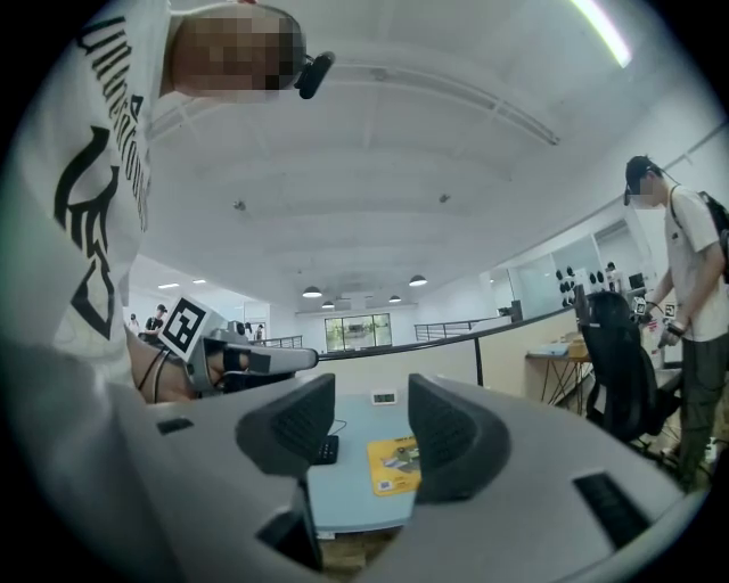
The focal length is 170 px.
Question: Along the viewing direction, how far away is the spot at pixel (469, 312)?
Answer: 460.9 centimeters

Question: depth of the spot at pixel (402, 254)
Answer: 528.2 centimeters

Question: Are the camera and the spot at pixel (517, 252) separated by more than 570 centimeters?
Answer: No

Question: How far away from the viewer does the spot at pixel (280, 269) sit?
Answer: 504.7 centimeters

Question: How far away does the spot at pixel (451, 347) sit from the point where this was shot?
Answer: 111.2 centimeters

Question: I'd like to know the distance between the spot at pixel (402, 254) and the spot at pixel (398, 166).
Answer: 298.9 centimeters

